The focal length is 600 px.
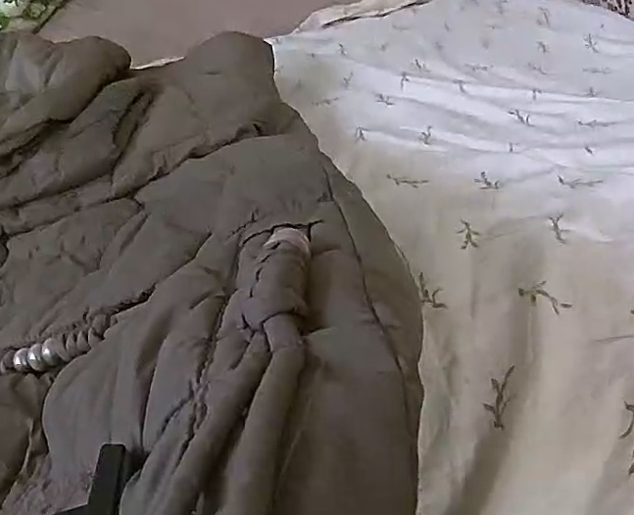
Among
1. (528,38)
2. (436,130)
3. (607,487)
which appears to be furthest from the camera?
(528,38)

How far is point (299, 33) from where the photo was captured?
2.259ft

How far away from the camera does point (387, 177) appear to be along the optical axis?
1.209 ft

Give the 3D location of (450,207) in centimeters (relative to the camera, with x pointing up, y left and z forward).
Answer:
(2.8, -7.4, 32.6)

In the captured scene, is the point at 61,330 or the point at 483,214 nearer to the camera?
the point at 61,330

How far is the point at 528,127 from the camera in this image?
38.7 centimetres

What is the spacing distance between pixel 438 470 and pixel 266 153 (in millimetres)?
216

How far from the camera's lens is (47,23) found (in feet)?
2.133

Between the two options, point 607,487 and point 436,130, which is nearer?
point 607,487

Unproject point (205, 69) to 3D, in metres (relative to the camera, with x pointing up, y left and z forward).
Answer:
(0.149, 0.083, 0.453)

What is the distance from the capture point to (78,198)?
367mm

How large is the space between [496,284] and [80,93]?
12.66 inches

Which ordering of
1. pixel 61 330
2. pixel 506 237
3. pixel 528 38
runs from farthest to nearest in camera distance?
pixel 528 38 → pixel 506 237 → pixel 61 330

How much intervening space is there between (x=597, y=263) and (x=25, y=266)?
0.976ft

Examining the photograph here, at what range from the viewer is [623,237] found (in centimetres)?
26.7

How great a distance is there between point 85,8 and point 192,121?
397 millimetres

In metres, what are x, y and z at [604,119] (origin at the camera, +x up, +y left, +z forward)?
(0.095, -0.203, 0.377)

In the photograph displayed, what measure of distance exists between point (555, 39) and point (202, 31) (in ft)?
1.371

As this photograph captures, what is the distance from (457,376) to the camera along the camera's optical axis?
0.731ft

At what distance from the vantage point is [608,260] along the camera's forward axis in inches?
9.97

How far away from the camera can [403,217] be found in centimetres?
32.7

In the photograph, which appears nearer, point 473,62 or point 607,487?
point 607,487

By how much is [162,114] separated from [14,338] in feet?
0.678
